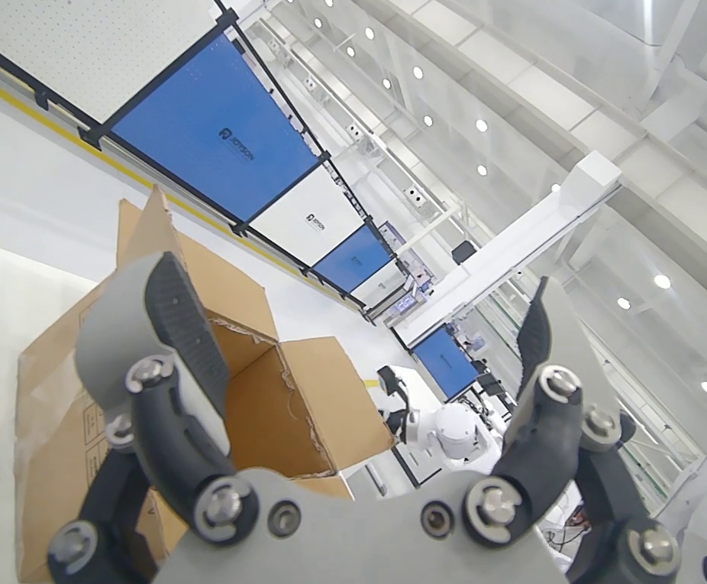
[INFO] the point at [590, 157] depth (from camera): 15.5 feet.
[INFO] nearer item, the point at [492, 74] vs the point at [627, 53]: The point at [627, 53].
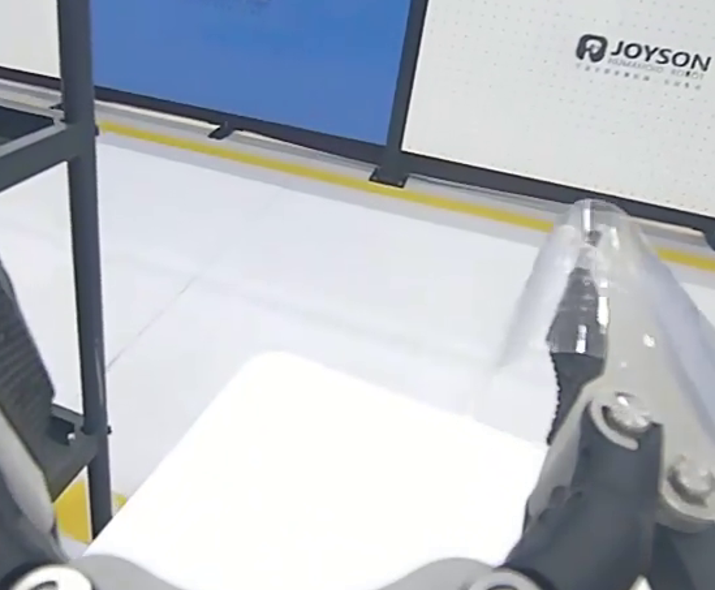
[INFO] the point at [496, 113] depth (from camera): 7.3 feet.
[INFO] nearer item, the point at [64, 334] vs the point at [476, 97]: The point at [64, 334].
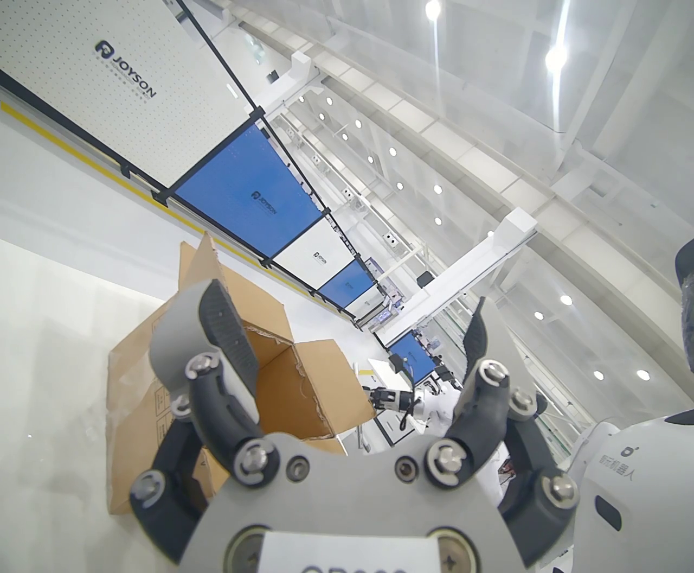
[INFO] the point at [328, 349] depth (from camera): 2.3 feet.
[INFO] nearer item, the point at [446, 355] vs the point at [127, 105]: The point at [127, 105].
